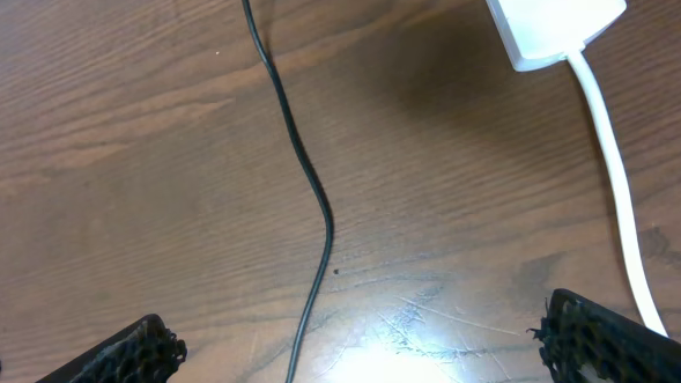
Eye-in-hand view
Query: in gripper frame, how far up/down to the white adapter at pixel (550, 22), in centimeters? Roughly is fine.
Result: Move the gripper 7 centimeters up.
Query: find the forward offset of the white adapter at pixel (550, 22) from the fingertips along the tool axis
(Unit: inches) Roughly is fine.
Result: That'd be 7 inches.
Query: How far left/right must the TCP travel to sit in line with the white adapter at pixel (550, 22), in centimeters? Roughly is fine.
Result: It's 12 centimeters right.
